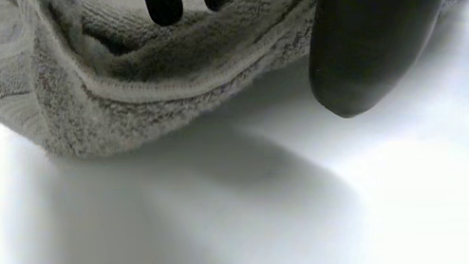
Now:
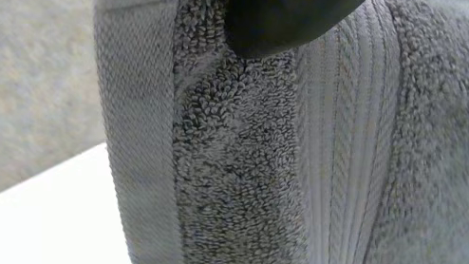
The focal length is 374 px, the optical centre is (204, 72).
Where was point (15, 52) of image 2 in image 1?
out of view
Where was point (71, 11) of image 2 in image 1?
out of view
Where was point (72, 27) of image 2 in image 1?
out of view
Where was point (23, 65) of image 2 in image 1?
out of view
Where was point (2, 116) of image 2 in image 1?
out of view
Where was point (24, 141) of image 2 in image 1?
out of view
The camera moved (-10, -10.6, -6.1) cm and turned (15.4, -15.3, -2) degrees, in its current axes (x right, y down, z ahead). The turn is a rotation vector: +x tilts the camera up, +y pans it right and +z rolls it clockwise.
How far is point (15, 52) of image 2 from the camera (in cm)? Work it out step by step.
In image 1: out of view, so can't triangulate
Depth: about 65.8 cm
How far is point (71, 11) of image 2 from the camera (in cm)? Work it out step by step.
In image 1: out of view, so can't triangulate
Depth: about 69.2 cm
